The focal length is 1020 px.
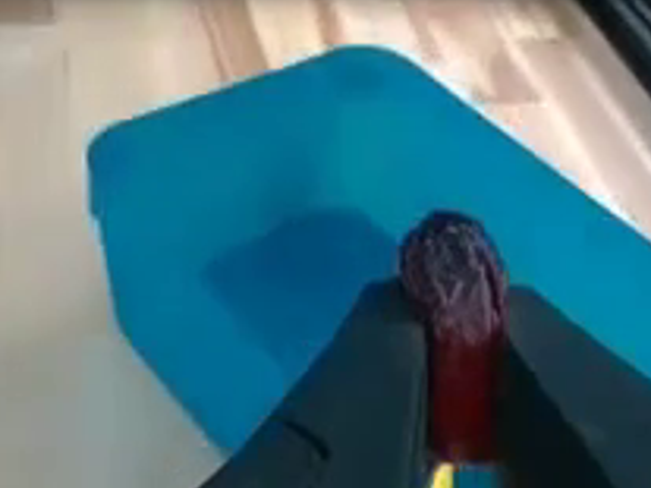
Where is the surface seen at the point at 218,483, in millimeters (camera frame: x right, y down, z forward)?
(-7, 15, 68)

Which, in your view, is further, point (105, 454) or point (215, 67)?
point (215, 67)

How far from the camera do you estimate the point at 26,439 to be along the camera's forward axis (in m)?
0.310

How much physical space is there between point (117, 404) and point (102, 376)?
0.012 m

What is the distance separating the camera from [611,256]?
0.319m

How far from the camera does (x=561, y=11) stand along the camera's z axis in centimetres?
54.0

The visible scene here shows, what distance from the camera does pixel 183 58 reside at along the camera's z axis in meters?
0.460

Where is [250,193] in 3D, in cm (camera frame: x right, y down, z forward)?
(-2.6, -1.9, 36.9)

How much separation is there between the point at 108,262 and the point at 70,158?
99 mm

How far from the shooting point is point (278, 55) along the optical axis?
1.551 feet

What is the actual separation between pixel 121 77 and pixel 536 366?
38.3 cm

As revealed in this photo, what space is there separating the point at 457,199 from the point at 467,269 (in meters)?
0.264

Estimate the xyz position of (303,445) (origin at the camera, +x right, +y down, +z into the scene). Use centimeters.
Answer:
(-0.1, 1.4, 7.2)

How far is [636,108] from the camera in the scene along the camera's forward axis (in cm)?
48.3

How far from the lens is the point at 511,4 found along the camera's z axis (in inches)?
21.22

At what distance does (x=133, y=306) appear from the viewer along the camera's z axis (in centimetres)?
32.0

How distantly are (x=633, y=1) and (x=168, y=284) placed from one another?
346 millimetres

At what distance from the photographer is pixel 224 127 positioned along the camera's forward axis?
13.49 inches
